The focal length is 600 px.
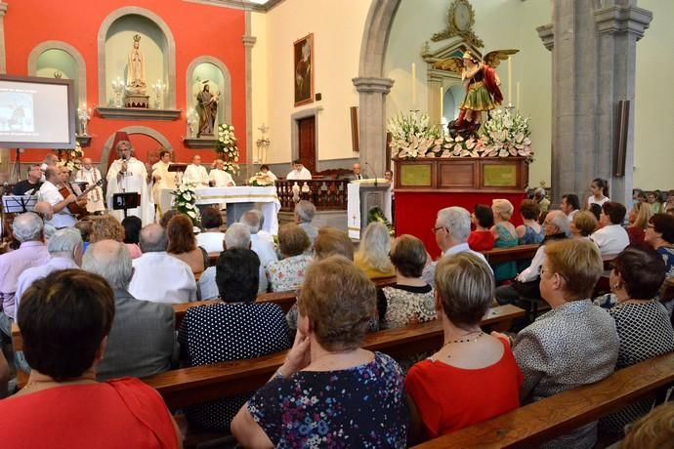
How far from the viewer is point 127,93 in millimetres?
13836

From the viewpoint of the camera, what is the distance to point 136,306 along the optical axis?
92.3 inches

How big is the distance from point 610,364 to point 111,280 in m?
1.90

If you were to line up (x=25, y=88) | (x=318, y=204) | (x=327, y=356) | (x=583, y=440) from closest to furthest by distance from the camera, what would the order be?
(x=327, y=356), (x=583, y=440), (x=25, y=88), (x=318, y=204)

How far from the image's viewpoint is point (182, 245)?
400 centimetres

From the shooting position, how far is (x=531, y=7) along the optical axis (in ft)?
47.9

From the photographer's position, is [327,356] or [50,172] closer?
[327,356]

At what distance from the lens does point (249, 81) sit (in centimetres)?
1538

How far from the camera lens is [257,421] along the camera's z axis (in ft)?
4.97

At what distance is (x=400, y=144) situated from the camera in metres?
8.40

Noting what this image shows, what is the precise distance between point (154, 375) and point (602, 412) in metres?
1.51

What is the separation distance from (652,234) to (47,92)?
8.13 meters

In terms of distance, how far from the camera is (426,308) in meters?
2.82

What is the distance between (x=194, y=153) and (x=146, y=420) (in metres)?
13.7

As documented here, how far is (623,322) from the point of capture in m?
2.31

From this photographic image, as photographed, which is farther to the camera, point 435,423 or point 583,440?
point 583,440

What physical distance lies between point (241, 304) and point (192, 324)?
208 mm

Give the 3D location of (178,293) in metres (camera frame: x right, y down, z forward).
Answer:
(-0.91, 0.40, 3.42)

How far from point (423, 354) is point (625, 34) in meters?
6.05

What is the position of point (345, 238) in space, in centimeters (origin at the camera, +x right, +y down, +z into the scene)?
(5, 8, 328)

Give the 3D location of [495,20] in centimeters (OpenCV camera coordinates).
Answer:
(384, -493, 1441)

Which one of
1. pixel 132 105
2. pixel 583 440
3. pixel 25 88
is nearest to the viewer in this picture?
pixel 583 440

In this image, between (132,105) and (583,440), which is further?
(132,105)
